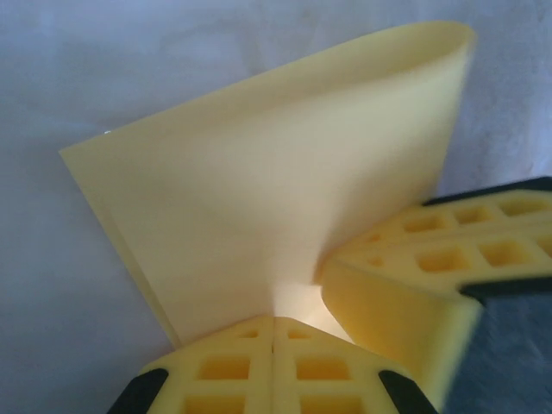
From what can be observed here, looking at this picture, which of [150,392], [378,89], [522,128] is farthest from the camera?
[522,128]

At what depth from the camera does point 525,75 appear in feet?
0.461

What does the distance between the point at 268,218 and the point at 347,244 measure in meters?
0.026

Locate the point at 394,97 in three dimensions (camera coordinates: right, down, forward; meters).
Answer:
(0.030, -0.027, 0.081)

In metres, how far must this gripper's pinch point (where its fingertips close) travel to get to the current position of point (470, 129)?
0.103

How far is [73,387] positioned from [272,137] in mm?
62

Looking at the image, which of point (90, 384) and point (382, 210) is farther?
point (382, 210)

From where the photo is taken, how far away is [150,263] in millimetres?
64

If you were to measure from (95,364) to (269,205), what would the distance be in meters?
0.047

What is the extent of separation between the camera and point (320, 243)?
85 millimetres

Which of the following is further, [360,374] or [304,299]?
[304,299]

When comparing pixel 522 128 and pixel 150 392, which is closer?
pixel 150 392

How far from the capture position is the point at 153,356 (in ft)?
0.241

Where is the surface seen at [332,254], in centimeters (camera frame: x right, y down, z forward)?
(1.6, 1.1, 8.7)

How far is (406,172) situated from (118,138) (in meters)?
0.072

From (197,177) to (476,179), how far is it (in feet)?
0.412

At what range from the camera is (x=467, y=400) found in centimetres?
6.1

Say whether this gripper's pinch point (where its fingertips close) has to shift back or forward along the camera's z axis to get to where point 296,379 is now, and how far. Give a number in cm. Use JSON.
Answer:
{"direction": "back", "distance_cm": 3.2}

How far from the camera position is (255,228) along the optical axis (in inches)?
2.87

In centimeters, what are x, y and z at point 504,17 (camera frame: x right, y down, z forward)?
(8.3, -6.8, 11.9)

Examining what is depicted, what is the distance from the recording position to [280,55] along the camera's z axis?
72mm

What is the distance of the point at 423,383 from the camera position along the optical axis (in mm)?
64

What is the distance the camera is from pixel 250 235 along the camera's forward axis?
73 mm

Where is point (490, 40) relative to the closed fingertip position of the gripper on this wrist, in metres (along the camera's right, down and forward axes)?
(0.076, -0.094, 0.024)

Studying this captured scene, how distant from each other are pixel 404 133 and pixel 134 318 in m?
0.076

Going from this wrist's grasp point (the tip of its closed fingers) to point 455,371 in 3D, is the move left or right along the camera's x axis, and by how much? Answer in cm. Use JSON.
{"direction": "right", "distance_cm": 3.2}

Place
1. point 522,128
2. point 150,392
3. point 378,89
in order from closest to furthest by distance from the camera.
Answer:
point 150,392 → point 378,89 → point 522,128
